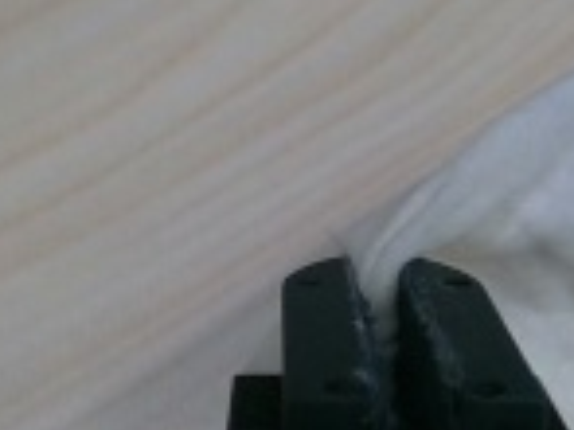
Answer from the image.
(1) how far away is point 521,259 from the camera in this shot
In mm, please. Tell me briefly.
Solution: In camera coordinates, point 521,259 has a depth of 163 millimeters.
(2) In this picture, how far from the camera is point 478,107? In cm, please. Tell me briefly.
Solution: In camera coordinates, point 478,107 has a depth of 18.6 centimeters.
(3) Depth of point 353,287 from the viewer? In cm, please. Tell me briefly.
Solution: The range from the camera to point 353,287 is 12.0 centimeters.
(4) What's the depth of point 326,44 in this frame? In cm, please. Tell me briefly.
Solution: In this image, the depth of point 326,44 is roughly 19.8 centimeters.
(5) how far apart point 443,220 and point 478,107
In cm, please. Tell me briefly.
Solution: In the real scene, point 443,220 and point 478,107 are separated by 3.4 centimeters, point to point.
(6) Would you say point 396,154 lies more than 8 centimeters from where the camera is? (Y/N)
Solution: Y
